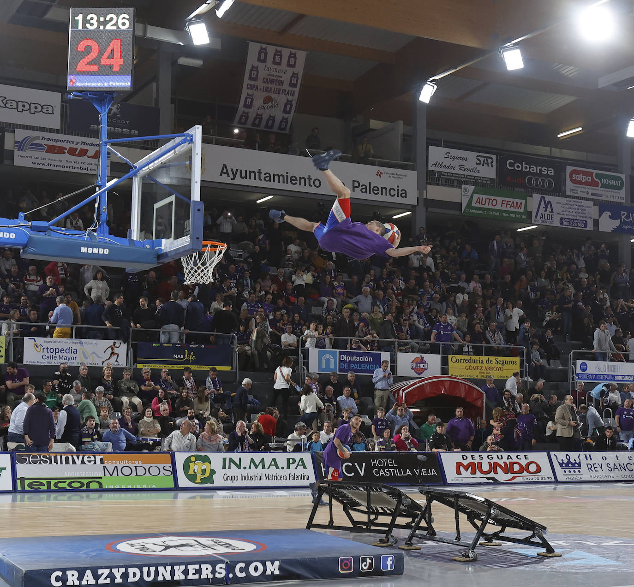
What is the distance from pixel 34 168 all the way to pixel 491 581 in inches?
766

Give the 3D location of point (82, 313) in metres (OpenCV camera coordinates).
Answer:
(-5.87, 0.51, 19.45)

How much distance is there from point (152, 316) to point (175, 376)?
1.82 m

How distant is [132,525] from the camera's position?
10.9 m

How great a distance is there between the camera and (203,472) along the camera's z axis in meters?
16.5

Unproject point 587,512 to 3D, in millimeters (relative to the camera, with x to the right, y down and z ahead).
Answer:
(5027, 4071, 14414)

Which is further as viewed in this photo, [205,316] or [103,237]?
[205,316]

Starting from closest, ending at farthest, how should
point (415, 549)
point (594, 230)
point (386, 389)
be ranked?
point (415, 549), point (386, 389), point (594, 230)

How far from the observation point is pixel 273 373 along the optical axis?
2109cm

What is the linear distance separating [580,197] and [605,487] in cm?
1519

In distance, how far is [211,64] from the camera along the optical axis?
28719 mm

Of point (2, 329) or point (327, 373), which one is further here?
point (327, 373)

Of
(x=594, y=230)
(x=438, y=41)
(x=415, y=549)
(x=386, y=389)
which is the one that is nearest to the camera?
(x=415, y=549)

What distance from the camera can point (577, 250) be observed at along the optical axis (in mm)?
33094

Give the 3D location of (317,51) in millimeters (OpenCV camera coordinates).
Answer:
(25, -8695, 27906)

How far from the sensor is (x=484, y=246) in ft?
108

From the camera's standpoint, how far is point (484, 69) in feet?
93.0

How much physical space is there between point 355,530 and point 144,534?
3.30 meters

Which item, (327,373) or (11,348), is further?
(327,373)

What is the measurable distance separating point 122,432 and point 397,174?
15.6 m

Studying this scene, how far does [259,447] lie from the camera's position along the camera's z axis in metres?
17.2

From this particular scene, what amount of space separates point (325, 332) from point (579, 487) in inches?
308

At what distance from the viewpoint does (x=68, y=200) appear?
2467 cm
